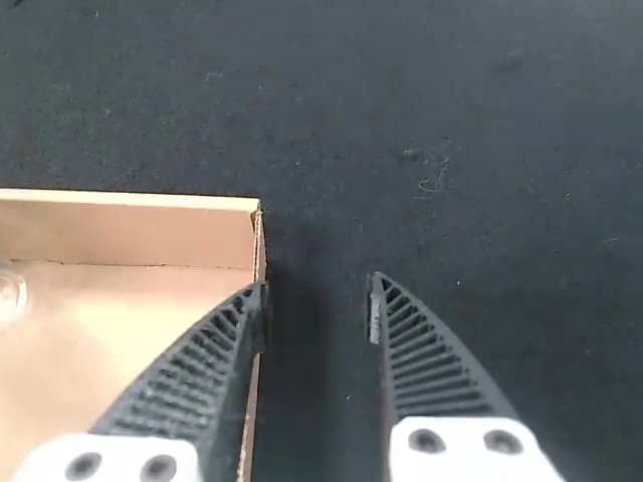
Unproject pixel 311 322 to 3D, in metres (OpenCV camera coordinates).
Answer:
(-0.002, 0.040, 0.210)

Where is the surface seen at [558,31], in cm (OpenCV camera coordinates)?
(16.3, -13.7, 30.7)

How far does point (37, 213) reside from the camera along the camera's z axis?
0.20m

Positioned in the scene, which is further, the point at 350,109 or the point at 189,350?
the point at 350,109

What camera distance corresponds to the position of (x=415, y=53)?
0.30 m

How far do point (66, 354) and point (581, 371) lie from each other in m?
0.23

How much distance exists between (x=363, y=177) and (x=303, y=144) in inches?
1.61

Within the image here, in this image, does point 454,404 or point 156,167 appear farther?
point 156,167

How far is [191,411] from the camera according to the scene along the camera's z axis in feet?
0.29

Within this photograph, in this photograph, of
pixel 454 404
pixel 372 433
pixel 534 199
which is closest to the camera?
pixel 454 404

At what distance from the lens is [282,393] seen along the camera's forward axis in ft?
0.64

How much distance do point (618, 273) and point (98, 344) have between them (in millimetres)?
245

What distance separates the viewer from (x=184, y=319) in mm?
209

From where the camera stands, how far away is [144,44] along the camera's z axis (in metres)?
0.30

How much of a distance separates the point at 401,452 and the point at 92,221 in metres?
0.17

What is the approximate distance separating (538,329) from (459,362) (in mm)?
129

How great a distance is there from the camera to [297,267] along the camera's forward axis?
0.22 m

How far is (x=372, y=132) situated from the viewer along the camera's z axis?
26.7cm

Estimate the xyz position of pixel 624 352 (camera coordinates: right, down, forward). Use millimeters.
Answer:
(136, 52, 201)

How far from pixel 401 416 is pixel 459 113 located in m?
0.23

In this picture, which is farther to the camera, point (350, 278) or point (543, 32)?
point (543, 32)

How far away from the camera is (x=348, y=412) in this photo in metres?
0.19

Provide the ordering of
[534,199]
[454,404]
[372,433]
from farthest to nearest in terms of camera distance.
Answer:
[534,199] > [372,433] > [454,404]
